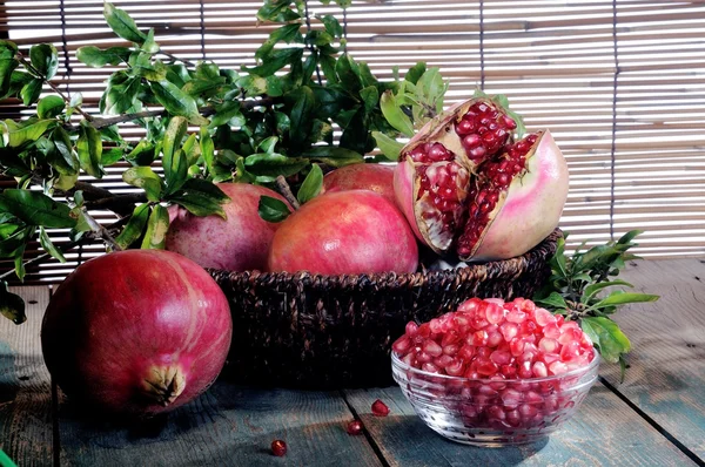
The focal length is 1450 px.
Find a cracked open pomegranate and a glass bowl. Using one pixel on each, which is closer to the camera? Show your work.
Cracked open pomegranate: pixel (481, 183), depth ≈ 88.4 cm
Glass bowl: pixel (495, 404), depth ≈ 72.4 cm
Depths: 72.4 < 88.4
Closer: glass bowl
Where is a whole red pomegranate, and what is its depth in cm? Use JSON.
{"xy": [138, 332], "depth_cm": 74.4}
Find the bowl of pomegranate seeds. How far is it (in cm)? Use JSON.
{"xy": [495, 371], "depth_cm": 72.7}
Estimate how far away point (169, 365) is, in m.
0.75
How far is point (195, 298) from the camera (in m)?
0.77
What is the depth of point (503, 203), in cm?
84.3
